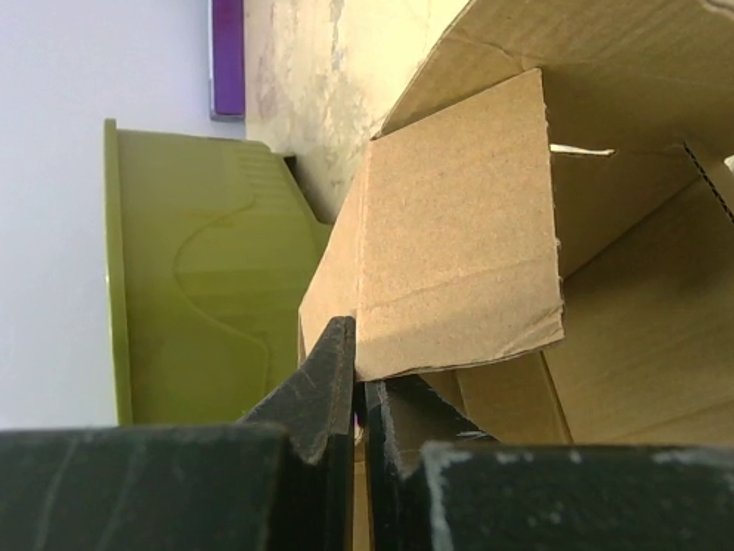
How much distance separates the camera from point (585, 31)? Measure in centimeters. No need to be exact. approx. 9 centimeters
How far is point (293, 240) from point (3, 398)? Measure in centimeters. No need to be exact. approx. 47 centimeters
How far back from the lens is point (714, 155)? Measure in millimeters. approx. 139 millimeters
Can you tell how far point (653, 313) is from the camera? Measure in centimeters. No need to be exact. approx. 19 centimeters
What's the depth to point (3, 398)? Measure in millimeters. approx. 671 millimeters
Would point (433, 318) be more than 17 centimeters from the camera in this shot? no
